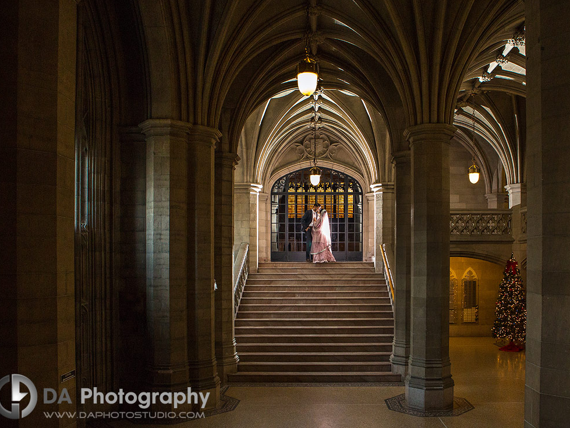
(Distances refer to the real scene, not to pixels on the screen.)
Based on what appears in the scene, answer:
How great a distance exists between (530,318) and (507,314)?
1190 centimetres

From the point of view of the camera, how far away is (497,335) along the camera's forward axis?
15459 mm

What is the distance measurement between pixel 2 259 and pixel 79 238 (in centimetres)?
451

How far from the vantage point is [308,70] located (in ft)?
23.3

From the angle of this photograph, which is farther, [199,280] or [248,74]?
[248,74]

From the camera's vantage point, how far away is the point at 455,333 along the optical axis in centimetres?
1889

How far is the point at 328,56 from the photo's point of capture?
12645mm

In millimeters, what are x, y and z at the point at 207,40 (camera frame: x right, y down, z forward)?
(-1359, -3053, 9054)

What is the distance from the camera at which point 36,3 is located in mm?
4037

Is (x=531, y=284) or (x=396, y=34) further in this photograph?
(x=396, y=34)

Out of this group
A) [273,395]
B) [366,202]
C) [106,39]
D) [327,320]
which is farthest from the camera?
[366,202]

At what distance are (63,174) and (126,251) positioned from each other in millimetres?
5026

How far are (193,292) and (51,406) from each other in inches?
205

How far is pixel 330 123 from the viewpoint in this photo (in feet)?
68.0

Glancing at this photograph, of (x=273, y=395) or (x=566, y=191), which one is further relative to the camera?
(x=273, y=395)

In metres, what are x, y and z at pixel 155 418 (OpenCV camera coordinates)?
(-2.16, 3.42, 8.55)

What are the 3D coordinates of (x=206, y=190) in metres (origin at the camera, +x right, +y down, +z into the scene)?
(-1.41, -0.42, 9.19)

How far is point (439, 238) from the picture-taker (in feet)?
29.8

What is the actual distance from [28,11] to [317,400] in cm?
832

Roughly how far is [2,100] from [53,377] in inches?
85.1

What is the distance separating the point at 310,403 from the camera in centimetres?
976

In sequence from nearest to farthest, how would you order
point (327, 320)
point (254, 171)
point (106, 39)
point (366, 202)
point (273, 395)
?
point (106, 39)
point (273, 395)
point (327, 320)
point (254, 171)
point (366, 202)

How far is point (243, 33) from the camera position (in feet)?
31.5
